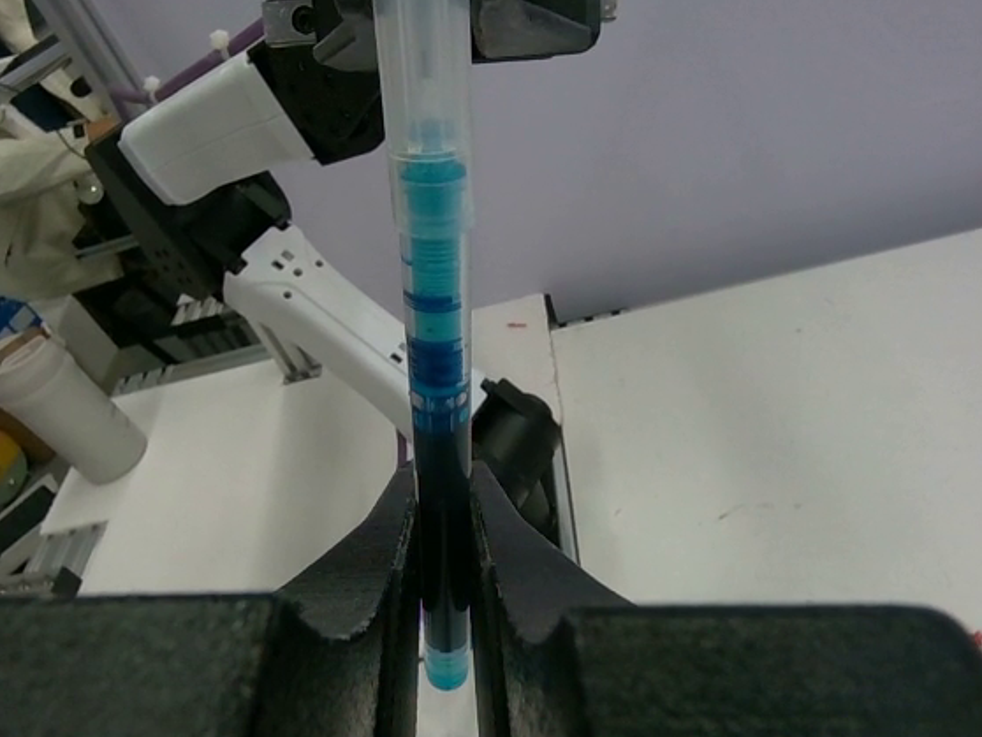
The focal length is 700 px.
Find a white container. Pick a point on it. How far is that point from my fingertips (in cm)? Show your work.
Where the fingertips would meet: at (447, 460), depth ≈ 14.9 cm
White container: at (30, 375), depth ≈ 68.9 cm
Forward = object depth - fingertip depth = 68.9 - 14.9 = 54.0 cm
Right of the fingertips ≈ -42.4 cm
Down from the fingertips ≈ -1.9 cm
Straight-line distance = √(forward² + right² + down²) = √(54.0² + (-42.4)² + (-1.9)²) = 68.7 cm
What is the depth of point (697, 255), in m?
0.739
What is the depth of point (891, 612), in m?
0.034
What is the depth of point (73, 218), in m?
1.399
